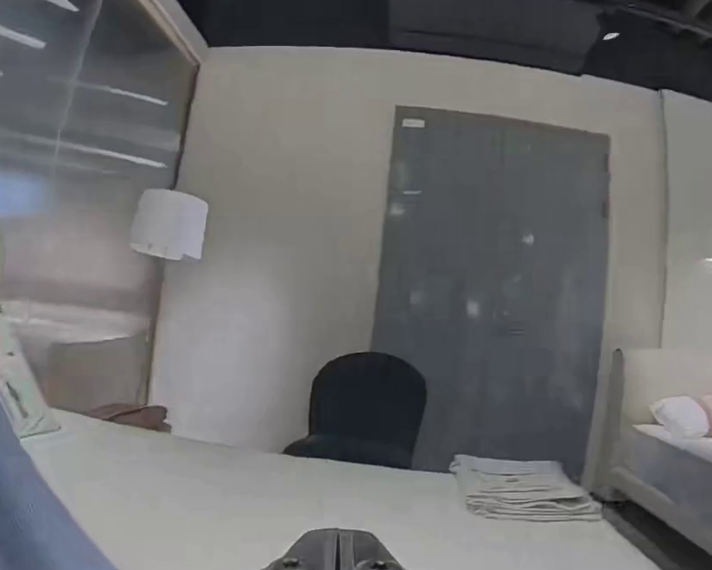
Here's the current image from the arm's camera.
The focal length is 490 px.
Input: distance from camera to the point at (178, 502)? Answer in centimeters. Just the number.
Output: 83.8
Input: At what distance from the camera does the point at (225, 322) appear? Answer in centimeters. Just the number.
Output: 287.9
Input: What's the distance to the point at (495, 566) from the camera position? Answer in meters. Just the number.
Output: 0.698
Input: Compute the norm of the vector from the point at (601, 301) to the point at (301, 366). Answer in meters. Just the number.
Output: 1.884
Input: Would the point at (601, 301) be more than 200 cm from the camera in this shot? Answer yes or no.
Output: Yes
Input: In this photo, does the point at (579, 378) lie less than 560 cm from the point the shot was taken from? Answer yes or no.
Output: Yes
